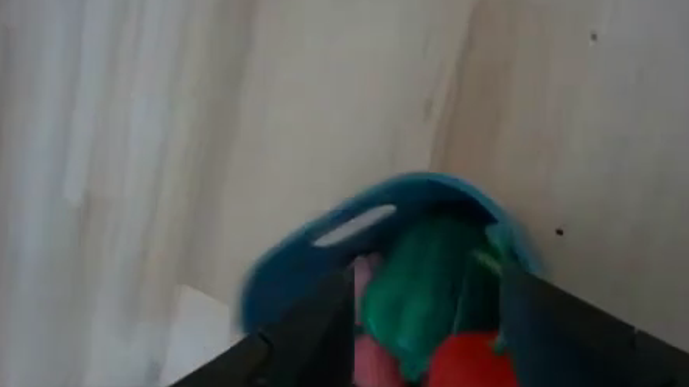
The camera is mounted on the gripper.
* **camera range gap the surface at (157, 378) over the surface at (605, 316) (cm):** 21.6
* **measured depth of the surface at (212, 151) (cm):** 27.1
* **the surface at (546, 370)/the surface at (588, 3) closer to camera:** surface at (546, 370)
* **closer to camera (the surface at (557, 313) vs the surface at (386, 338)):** surface at (557, 313)
